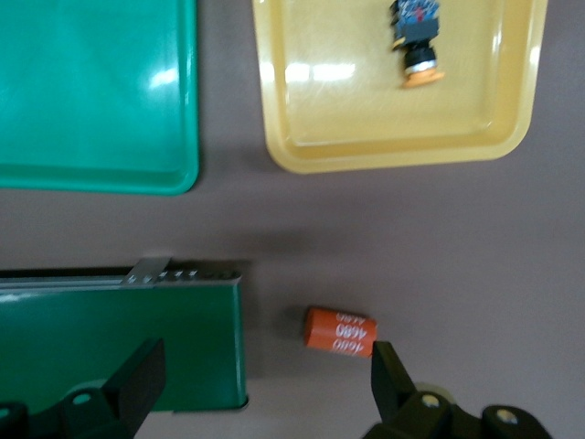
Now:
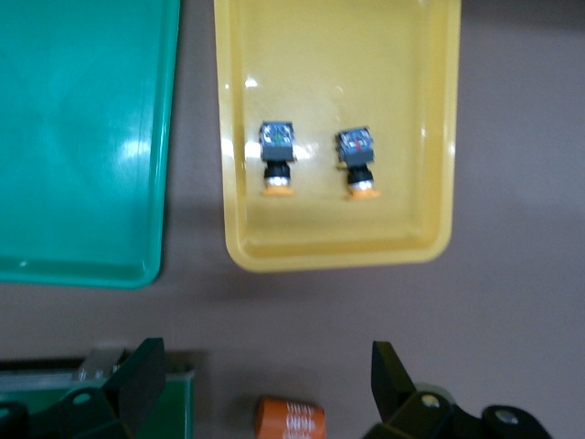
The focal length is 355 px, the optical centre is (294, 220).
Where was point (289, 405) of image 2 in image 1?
[339, 315]
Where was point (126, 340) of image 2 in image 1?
[171, 250]
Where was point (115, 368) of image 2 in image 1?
[162, 274]
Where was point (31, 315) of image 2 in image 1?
[78, 225]
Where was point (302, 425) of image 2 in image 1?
[352, 334]
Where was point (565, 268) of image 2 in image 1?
out of view
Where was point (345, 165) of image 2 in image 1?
[401, 41]
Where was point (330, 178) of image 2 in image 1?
[383, 63]
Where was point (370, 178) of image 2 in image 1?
[432, 58]
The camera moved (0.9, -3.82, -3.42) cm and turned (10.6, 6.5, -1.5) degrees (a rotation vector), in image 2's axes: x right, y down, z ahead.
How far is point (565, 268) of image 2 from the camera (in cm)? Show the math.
In image 1: out of view, so can't triangulate
Depth ≈ 48.8 cm
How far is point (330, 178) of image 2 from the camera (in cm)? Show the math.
In image 1: (383, 63)
Lens distortion: small
Without the rotation = (383, 63) rotated by (-10.6, -6.5, 1.5) degrees = (340, 140)
Disparity in y = 140 - 178 = -38 px
Pixels from centre = 140 - 220 = -80 px
Depth = (focal length × move down - pixels from centre × move ahead) / disparity = (355 × (-3.82) - (-80) × (-3.42)) / (-38) = (-1356.1 - 273.6) / (-38) = -1629.7 / (-38) = 42.9 cm
